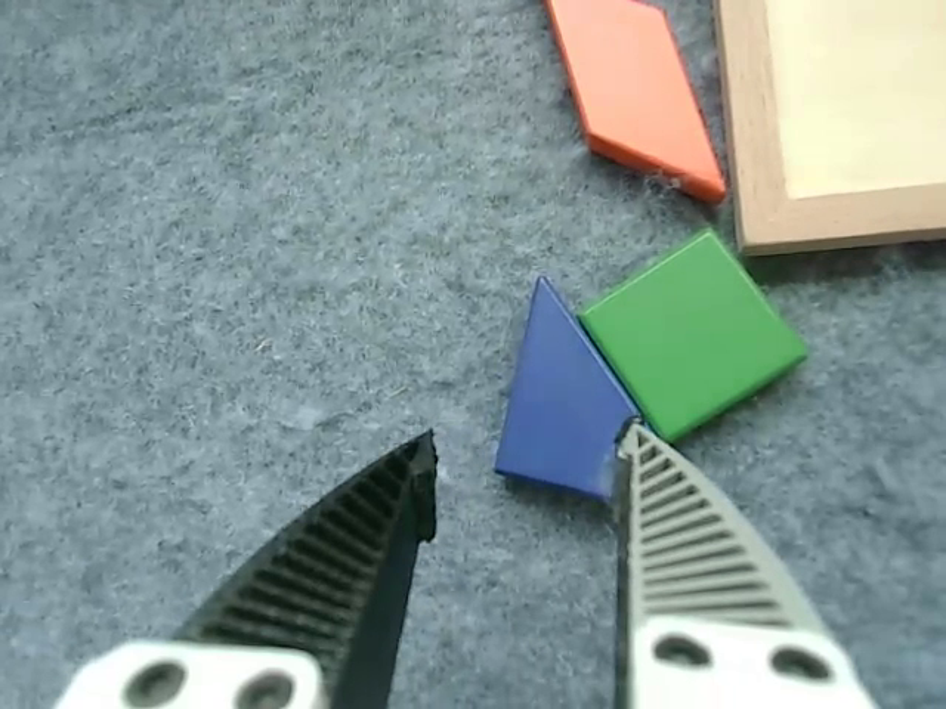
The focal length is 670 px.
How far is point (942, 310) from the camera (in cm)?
14.1
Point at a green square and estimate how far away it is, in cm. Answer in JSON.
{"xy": [693, 334], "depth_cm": 14.3}
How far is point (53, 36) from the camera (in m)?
0.214
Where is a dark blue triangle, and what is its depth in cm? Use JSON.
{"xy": [560, 398], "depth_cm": 14.7}
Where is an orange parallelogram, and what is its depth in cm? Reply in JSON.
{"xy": [633, 89], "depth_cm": 15.5}
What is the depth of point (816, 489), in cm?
14.1
